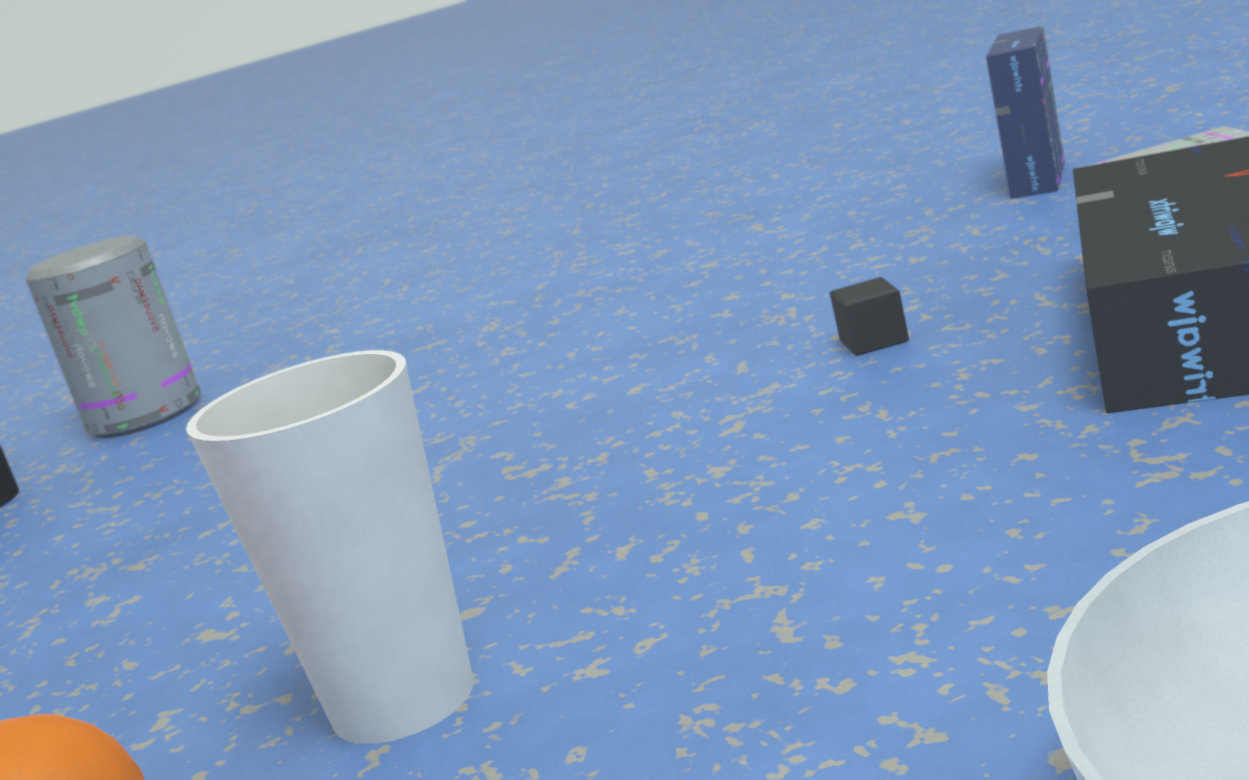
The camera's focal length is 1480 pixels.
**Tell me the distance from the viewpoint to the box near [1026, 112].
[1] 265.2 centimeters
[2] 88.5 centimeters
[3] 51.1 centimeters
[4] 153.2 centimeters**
2

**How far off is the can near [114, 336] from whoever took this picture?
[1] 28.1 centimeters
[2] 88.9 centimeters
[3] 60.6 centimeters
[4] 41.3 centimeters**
2

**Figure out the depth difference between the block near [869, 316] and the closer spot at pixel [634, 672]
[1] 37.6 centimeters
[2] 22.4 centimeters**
2

